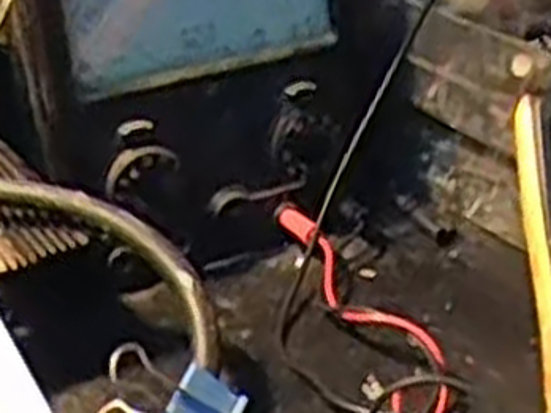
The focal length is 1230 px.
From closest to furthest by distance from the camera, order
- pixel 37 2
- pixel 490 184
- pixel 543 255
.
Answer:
pixel 543 255, pixel 37 2, pixel 490 184

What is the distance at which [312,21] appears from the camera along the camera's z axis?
0.60m

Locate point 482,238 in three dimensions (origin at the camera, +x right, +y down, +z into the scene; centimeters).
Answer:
(10.3, 1.6, 60.6)

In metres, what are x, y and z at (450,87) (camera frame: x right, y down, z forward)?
(0.086, -0.058, 0.597)

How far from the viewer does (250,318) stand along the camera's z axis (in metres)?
0.56

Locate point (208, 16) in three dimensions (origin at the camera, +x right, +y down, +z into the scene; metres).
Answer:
(-0.032, -0.090, 0.587)

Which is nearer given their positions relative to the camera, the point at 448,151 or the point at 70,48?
the point at 70,48

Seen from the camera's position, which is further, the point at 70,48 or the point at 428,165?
the point at 428,165

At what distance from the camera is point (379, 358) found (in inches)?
20.33

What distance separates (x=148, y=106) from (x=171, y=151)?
0.02 m

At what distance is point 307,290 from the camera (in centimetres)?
57.9

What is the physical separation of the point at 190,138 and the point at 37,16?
8.9 centimetres

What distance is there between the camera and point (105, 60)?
0.57 metres

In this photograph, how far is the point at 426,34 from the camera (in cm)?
60.6

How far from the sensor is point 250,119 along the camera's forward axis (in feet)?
1.95

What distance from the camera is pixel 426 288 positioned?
57.3cm

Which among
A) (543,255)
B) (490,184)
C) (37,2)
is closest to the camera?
(543,255)

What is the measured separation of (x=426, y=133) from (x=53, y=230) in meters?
0.22

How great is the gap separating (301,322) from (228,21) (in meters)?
0.15

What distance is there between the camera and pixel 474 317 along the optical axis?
547 millimetres

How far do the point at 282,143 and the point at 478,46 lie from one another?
0.351 ft

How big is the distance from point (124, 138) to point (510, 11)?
0.672 feet

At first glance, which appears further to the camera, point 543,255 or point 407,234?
point 407,234
